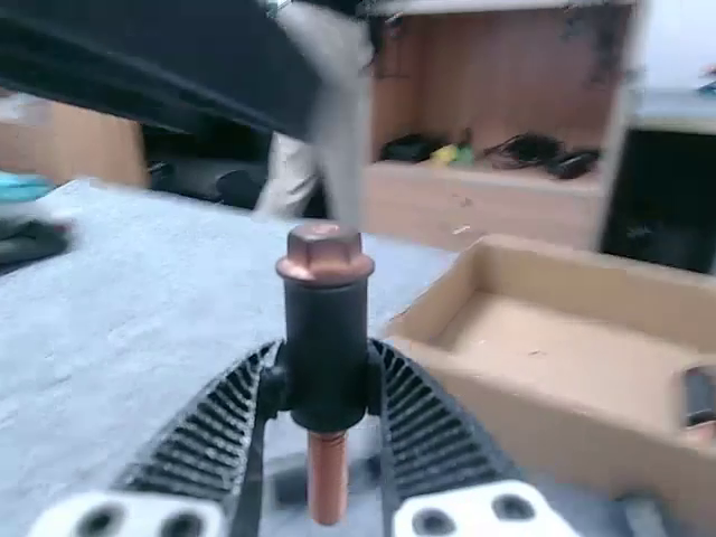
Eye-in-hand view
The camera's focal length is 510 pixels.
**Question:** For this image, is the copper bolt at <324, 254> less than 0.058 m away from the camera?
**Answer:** no

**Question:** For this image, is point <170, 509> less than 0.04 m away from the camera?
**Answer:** no

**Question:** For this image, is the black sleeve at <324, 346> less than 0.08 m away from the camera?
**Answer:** no

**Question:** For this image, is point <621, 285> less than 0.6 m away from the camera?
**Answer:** yes

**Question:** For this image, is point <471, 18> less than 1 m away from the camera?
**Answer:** no

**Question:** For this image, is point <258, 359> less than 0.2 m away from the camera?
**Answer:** yes

